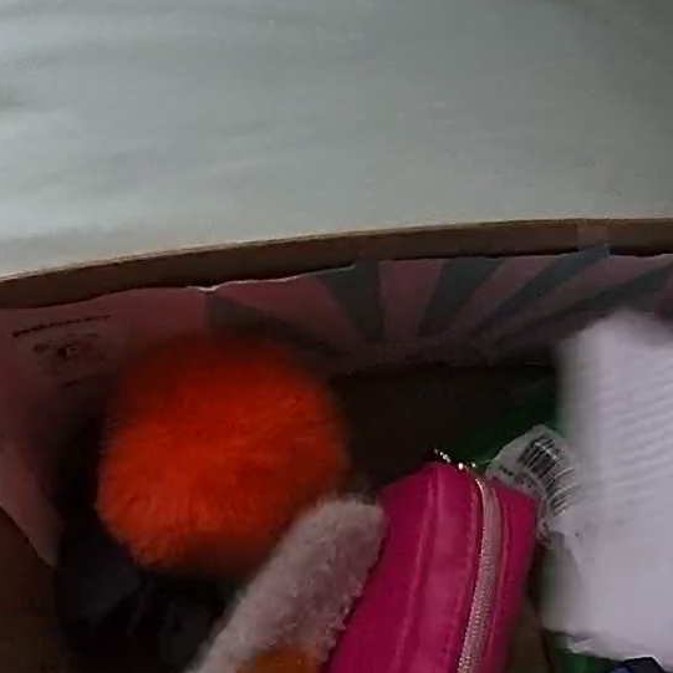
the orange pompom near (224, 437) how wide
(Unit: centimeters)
6.7 cm
